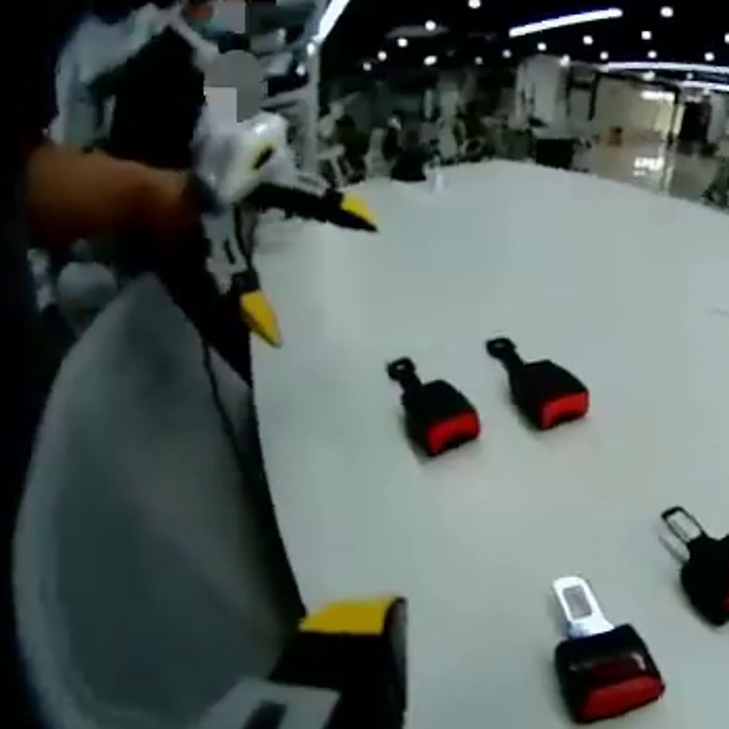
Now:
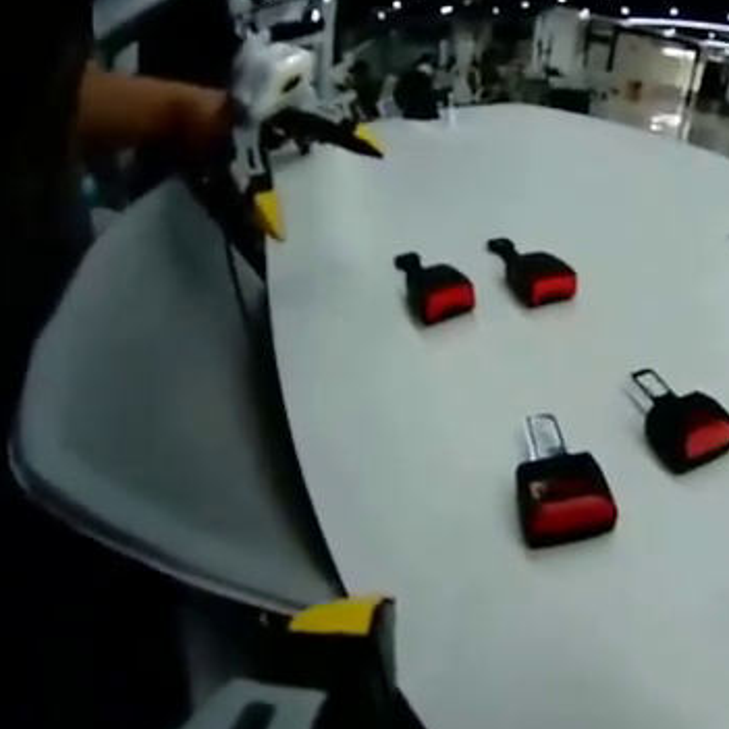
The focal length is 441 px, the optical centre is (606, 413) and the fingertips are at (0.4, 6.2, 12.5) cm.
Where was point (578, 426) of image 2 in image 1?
[610, 587]
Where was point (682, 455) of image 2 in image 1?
[724, 610]
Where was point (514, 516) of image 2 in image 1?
[557, 692]
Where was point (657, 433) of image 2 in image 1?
[694, 584]
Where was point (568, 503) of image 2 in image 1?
[615, 685]
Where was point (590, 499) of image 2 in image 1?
[638, 679]
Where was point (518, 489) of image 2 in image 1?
[559, 666]
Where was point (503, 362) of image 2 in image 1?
[519, 502]
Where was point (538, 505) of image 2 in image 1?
[584, 687]
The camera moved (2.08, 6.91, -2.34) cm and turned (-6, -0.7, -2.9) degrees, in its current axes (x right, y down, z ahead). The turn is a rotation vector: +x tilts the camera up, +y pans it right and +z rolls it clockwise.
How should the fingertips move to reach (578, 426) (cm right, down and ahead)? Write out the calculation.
Match in image 1: (610, 587)
Lens distortion: small
Corrected for the turn = (610, 587) rotated by (6, 0.7, 2.9) degrees = (608, 536)
Disparity in y = 536 - 426 = 110 px
Pixels from centre = 536 - 413 = 123 px
Depth = (focal length * move down - pixels from centre * move ahead) / disparity = (441 * 6.91 - 123 * (-2.34)) / 110 = (3047.31 - (-287.82)) / 110 = 3335.13 / 110 = 30.3 cm
Right of the camera = (x - centre x) * depth / focal length = (578 - 606) * 30.3 / 441 = -1.9 cm
Down from the camera = (y - centre y) * depth / focal length = (426 - 413) * 30.3 / 441 = 0.9 cm
From the fingertips = (right, down, depth) - fingertips = (-1.9, 0.9, 30.3) - (0.4, 6.2, 12.5) = (-2.3, -5.3, 17.8) cm
Is that point where the fingertips would close? no
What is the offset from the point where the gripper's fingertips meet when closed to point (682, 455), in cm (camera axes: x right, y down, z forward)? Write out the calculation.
Match in image 1: (724, 610)
Lens distortion: too large to triangulate
Depth by eye ~ 27.0 cm
Right of the camera = (x - centre x) * depth / focal length = (682 - 606) * 27.0 / 441 = 4.7 cm
Down from the camera = (y - centre y) * depth / focal length = (455 - 413) * 27.0 / 441 = 2.6 cm
From the fingertips = (right, down, depth) - fingertips = (4.7, 2.6, 27.0) - (0.4, 6.2, 12.5) = (4.3, -3.6, 14.5) cm
Is that point where the fingertips would close? no
